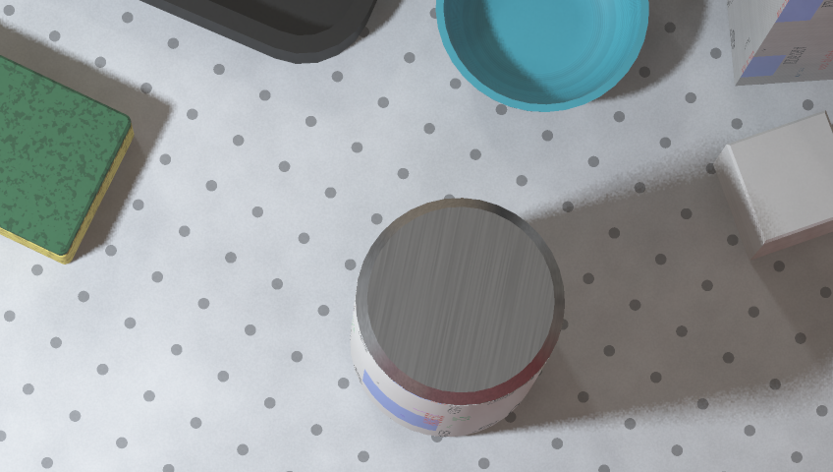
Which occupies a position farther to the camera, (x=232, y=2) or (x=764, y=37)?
(x=232, y=2)

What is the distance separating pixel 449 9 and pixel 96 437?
8.41 inches

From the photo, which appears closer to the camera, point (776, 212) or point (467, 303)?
point (467, 303)

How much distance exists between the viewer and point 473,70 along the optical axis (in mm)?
1219

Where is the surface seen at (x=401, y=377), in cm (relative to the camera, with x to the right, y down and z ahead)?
(-0.5, 4.9, 110.2)

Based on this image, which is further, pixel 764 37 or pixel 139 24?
pixel 139 24

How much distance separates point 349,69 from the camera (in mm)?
1231

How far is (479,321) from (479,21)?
0.171 meters

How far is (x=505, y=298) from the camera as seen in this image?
1.107 m

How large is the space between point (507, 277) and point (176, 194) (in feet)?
0.561

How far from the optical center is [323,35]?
1.215m

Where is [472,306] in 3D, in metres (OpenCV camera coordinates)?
(0.020, 0.025, 1.106)

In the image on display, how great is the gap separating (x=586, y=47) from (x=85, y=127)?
19.8cm

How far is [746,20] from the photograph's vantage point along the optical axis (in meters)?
1.197

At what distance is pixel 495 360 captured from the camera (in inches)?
43.42

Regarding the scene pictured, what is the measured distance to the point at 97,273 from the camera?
121.4 cm

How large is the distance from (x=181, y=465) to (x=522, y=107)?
18.9 centimetres

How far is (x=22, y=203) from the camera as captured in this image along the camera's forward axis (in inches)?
46.84

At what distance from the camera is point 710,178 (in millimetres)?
1230

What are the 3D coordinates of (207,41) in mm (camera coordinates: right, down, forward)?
(-82, -76, 1231)

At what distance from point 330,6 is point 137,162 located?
0.097 meters
